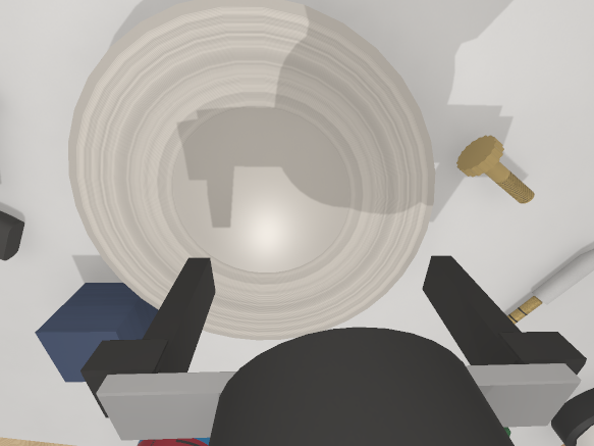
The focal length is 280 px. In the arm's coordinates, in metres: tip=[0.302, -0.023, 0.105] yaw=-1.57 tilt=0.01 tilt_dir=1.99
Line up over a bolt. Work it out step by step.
Bolt: pixel (485, 159)
Spot straight below the gripper: (316, 240)
Gap right in the image: about 0.073 m
Gap up in the image: about 0.050 m
Image right, in the arm's axes = (cos(yaw), sin(yaw)) = (cos(-1.57), sin(-1.57)) = (0.001, -1.000)
Image up, in the arm's axes = (-sin(yaw), cos(yaw)) = (1.000, 0.001)
Move = gap right * image right + gap up * image up = 0.073 * (0.001, -1.000) + 0.050 * (1.000, 0.001) = (0.050, -0.073) m
Goal = tip + move = (0.302, -0.023) + (0.050, -0.073) = (0.352, -0.096) m
Distance to move = sqrt(0.050^2 + (-0.073)^2) = 0.088 m
Lined up already (within 0.02 m)? 0.088 >= 0.02, so no
